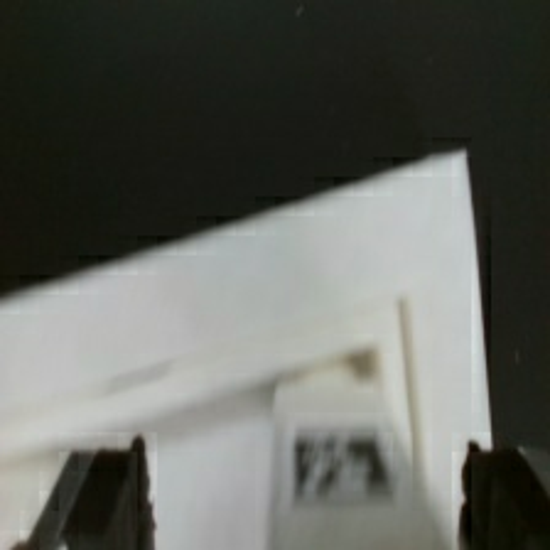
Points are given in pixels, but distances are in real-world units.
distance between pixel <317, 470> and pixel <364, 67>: 8.3 cm
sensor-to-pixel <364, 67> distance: 13.7 cm
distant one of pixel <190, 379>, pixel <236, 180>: pixel <236, 180>
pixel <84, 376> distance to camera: 12.1 cm
